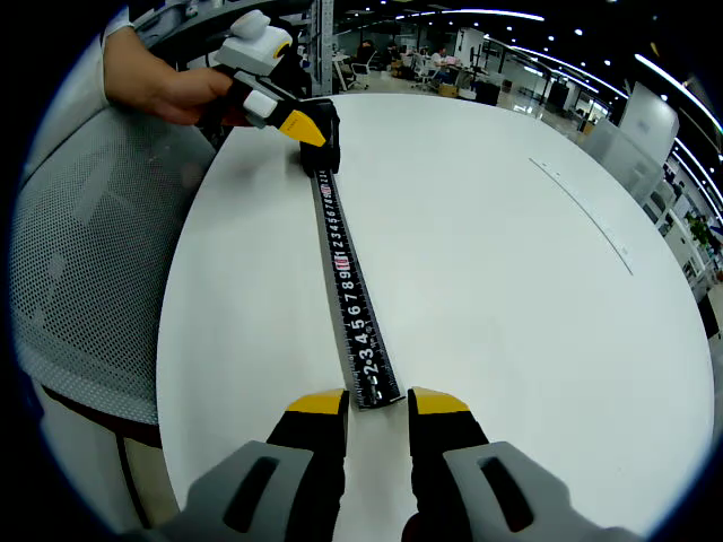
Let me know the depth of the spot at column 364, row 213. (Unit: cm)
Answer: The range from the camera to the spot at column 364, row 213 is 22.6 centimeters.
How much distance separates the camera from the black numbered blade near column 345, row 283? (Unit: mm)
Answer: The range from the camera to the black numbered blade near column 345, row 283 is 163 millimeters.
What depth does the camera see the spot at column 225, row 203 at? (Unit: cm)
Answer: Relative to the camera, the spot at column 225, row 203 sits at a depth of 23.6 centimeters.
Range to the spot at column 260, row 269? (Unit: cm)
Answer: Along the camera's viewing axis, the spot at column 260, row 269 is 18.5 centimeters out.
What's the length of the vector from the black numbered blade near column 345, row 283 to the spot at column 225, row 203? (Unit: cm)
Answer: Between the black numbered blade near column 345, row 283 and the spot at column 225, row 203, the distance is 19.4 centimeters.
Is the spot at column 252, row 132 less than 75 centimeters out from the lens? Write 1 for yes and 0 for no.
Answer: 1
